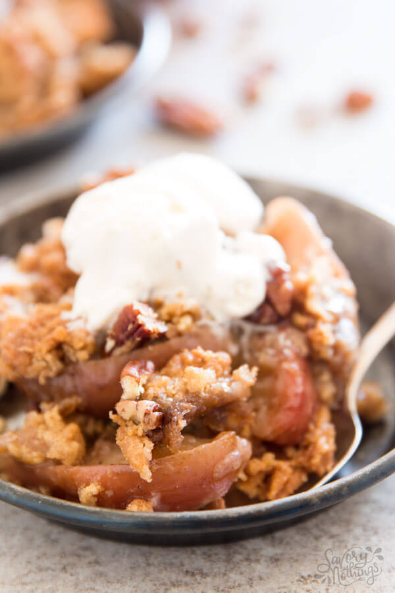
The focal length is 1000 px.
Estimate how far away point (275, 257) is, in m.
0.273
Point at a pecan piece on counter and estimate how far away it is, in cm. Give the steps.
Pixel: (187, 117)
Edge pixels: (155, 105), (221, 128)
Apparent size = sqrt((221 - 155)^2 + (128 - 105)^2) = 70 px
Physical size: about 3.2 cm
Depth = focal length * physical size / apparent size = 1000 * 3.2 / 70 = 45.7 cm
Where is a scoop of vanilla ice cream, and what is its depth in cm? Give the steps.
Pixel: (168, 241)
Edge pixels: (66, 249), (273, 239)
Apparent size = sqrt((273 - 66)^2 + (249 - 239)^2) = 207 px
Physical size: about 5.6 cm
Depth = focal length * physical size / apparent size = 1000 * 5.6 / 207 = 27.1 cm
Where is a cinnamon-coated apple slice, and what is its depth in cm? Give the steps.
Pixel: (110, 368)
Edge pixels: (31, 400), (228, 335)
Apparent size = sqrt((228 - 31)^2 + (400 - 335)^2) = 207 px
Physical size: about 5.4 cm
Depth = focal length * physical size / apparent size = 1000 * 5.4 / 207 = 26.1 cm
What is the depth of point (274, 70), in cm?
49.6
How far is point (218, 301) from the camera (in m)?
0.266
